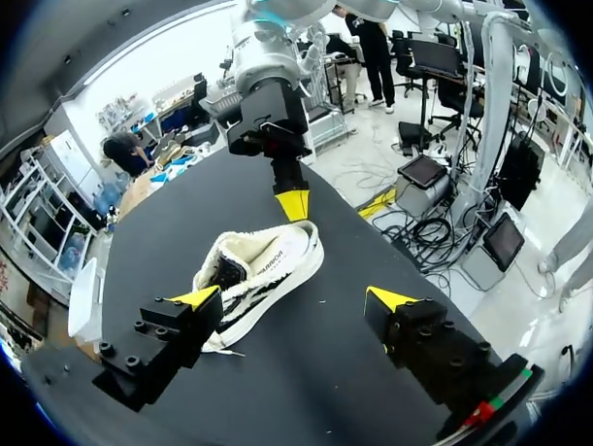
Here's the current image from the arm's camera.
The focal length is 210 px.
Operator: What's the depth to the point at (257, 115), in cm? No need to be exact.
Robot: 22 cm
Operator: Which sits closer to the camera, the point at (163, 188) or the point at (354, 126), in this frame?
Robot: The point at (163, 188)
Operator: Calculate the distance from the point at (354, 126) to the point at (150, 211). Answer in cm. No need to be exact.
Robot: 215 cm
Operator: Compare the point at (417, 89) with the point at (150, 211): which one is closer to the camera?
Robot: The point at (150, 211)
